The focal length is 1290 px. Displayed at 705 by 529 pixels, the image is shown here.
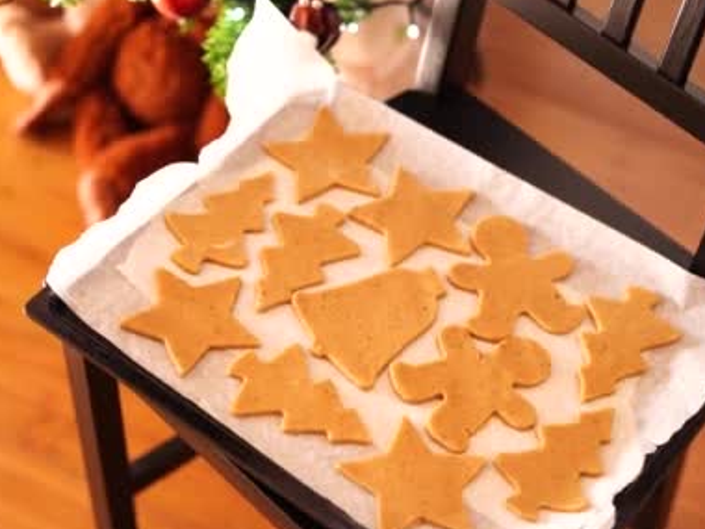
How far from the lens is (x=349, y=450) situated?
0.86m

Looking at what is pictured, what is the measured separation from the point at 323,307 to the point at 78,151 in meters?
0.68

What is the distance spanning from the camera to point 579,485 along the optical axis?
85 cm

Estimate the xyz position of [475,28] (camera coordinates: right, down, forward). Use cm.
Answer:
(10, -20, 110)

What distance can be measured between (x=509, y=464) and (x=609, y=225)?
0.26 meters

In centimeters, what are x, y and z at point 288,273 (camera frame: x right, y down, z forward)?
(-5, 1, 93)

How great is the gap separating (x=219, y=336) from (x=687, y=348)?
0.33 meters

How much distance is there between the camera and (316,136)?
101cm

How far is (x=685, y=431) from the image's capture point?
0.90m

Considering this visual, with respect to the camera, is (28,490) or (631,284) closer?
(631,284)

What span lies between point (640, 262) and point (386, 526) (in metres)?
0.29

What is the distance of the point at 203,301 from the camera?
2.97 ft

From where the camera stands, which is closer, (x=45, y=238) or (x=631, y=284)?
(x=631, y=284)

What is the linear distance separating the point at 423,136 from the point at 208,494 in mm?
491

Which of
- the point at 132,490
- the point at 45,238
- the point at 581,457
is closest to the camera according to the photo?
the point at 581,457

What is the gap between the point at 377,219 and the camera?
97 cm

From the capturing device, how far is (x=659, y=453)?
887 millimetres

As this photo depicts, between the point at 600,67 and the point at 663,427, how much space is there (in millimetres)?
284

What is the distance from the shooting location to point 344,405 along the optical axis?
2.88 ft

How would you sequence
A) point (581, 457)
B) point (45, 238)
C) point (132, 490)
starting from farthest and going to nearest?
1. point (45, 238)
2. point (132, 490)
3. point (581, 457)

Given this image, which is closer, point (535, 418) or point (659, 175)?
point (535, 418)

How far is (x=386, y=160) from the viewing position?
102cm

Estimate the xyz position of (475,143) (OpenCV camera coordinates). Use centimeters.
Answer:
(10, -10, 109)
